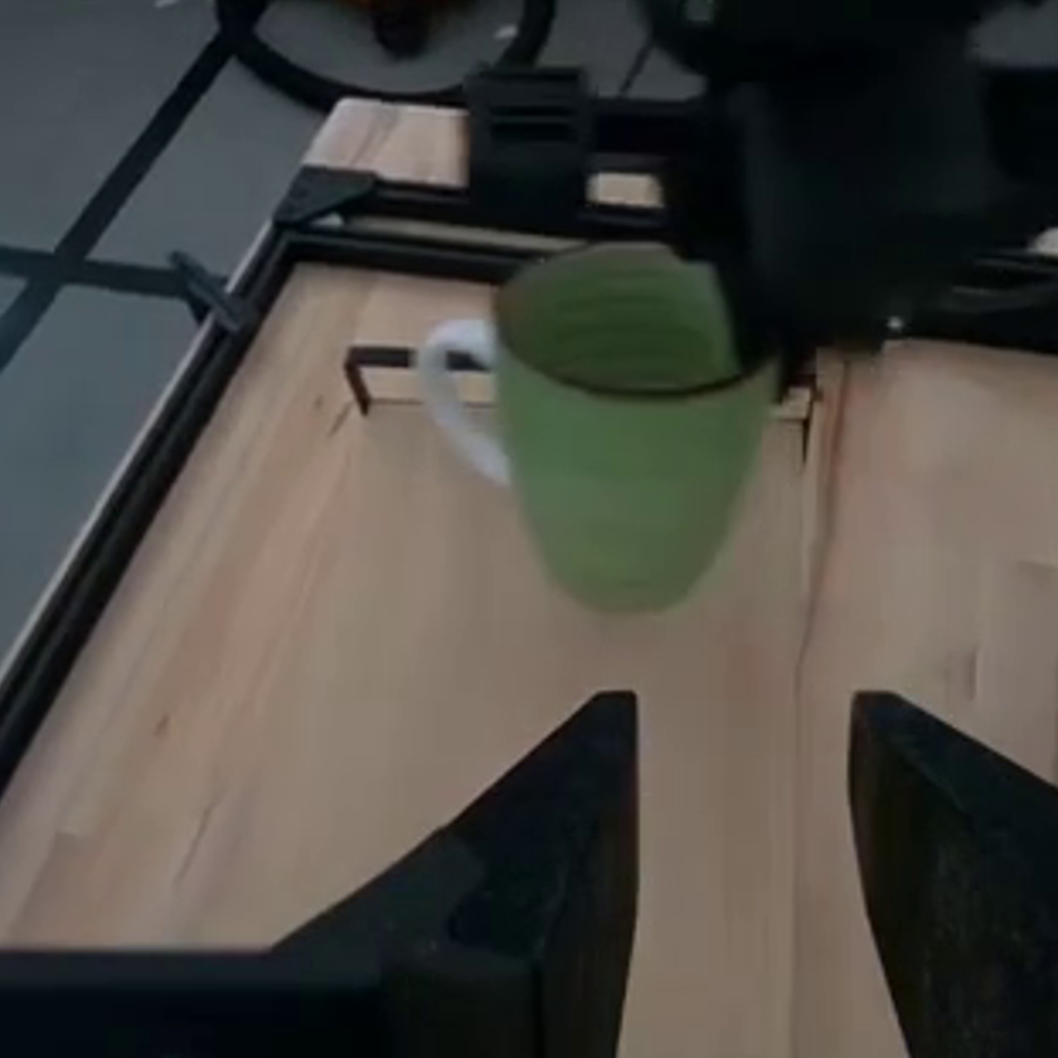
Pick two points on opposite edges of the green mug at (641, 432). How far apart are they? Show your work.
Actual size ~ 8.4 cm
Edge pixels: (487, 366), (747, 477)
Apparent size = sqrt((747 - 487)**2 + (477 - 366)**2) = 283 px
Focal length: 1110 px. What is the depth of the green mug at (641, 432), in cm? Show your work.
Depth = focal length * actual size / apparent size = 1110 * 8.4 / 283 = 32.9 cm
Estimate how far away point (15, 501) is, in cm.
167.1
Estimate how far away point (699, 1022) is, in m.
0.490
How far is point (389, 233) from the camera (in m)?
0.777
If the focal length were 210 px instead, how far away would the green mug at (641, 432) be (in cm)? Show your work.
Depth = focal length * actual size / apparent size = 210 * 8.4 / 283 = 6.2 cm
